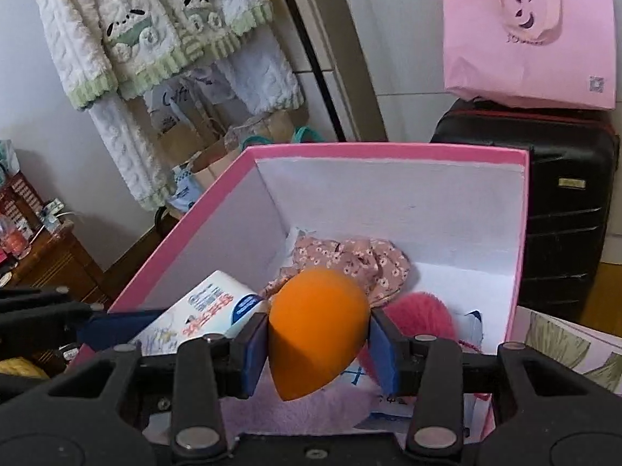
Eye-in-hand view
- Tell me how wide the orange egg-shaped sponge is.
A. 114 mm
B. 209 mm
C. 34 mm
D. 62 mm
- C
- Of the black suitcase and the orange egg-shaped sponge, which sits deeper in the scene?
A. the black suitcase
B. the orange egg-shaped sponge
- A
